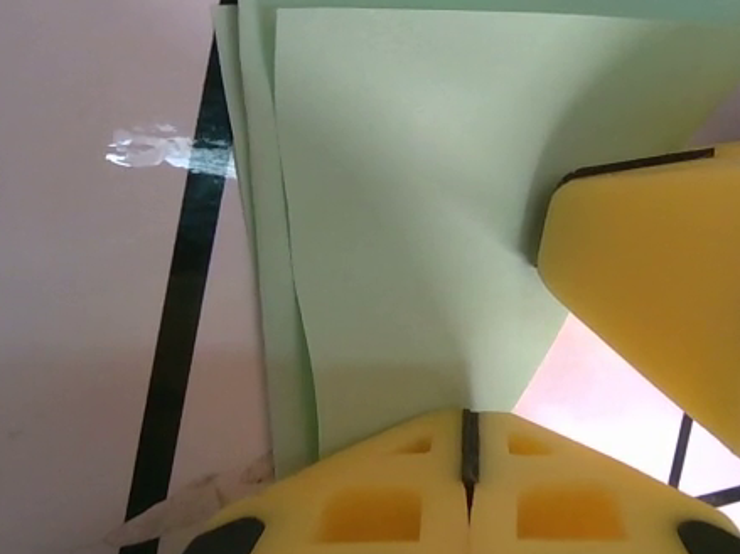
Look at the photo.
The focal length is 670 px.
**Question:** So if I just push forward from here, do I pass within 2 cm of the paper near [481, 117]?
**Answer:** Nope.

**Question:** What is the remaining forward travel for the fingers to reach the paper near [481, 117] (centimeters)? Digits only.
**Answer:** 1.3

